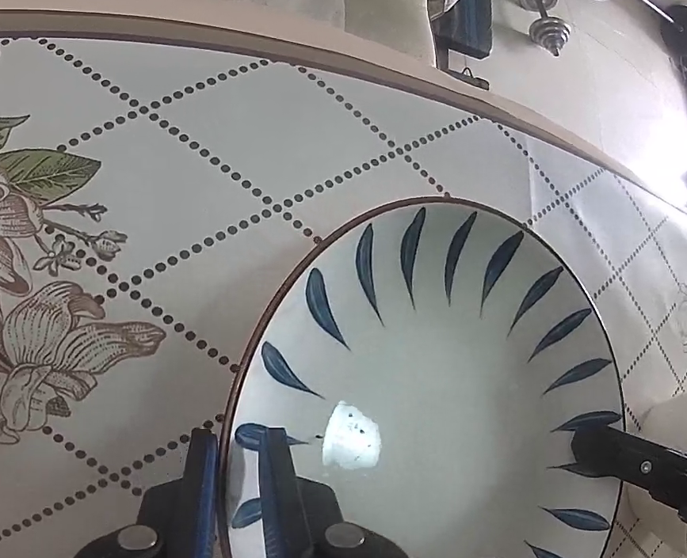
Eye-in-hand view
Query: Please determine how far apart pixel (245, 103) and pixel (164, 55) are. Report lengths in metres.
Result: approximately 0.038 m
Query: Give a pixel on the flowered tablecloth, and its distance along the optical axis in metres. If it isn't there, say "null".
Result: (73, 474), 0.137 m
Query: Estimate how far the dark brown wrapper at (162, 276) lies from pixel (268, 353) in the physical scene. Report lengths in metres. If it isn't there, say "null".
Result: null
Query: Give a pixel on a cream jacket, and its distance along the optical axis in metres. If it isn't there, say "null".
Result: null
